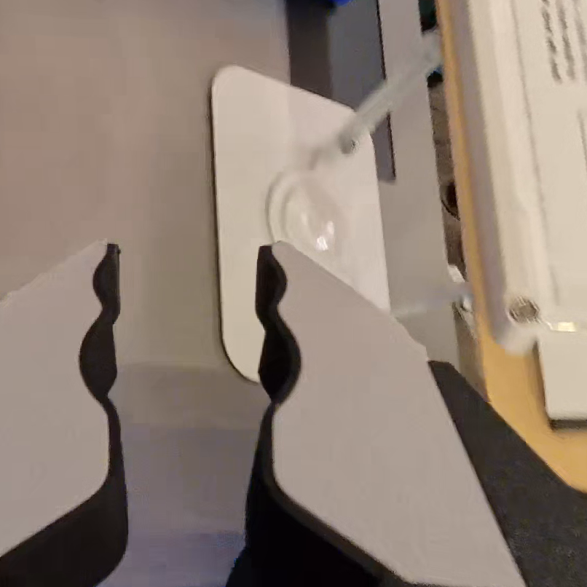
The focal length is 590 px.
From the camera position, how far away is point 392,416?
8.6 cm

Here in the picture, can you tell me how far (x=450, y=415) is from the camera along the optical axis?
8.8 centimetres

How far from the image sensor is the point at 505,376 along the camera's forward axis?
0.939 feet

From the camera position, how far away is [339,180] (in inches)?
18.85

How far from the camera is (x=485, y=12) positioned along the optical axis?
0.981ft

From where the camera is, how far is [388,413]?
8.6 centimetres

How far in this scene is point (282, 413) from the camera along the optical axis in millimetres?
83
